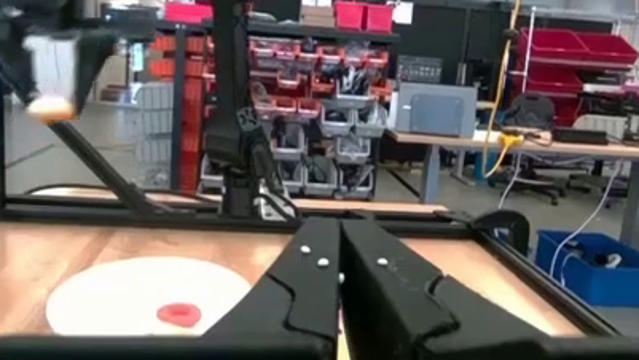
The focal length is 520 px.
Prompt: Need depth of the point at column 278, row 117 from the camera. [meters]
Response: 2.376

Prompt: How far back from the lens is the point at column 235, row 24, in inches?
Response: 26.6

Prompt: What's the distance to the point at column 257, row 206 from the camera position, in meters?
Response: 0.783

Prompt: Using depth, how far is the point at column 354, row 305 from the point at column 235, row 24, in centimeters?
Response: 64.2

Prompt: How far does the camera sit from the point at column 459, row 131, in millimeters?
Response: 2404

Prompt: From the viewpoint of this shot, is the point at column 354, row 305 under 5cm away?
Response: No.

